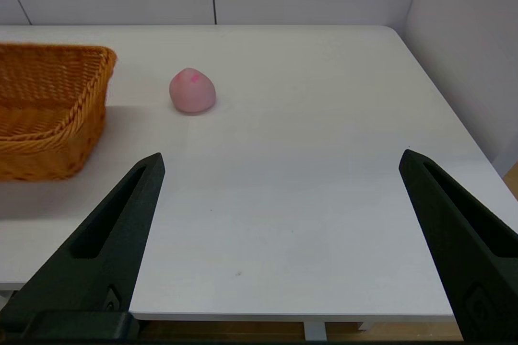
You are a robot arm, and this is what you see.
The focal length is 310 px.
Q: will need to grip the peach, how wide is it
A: 6.2cm
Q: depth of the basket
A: 43.0cm
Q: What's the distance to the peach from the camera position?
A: 41.4cm
